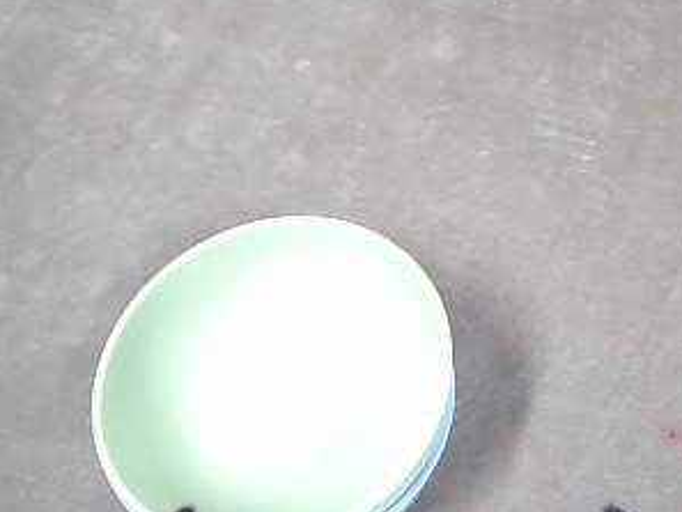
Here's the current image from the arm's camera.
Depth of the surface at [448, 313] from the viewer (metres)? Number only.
0.462
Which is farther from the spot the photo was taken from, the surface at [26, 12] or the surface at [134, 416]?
surface at [26, 12]
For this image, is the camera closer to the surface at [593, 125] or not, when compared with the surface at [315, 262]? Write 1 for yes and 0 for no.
0
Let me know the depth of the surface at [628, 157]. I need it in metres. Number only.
0.497
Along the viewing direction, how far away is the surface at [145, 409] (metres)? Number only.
0.407
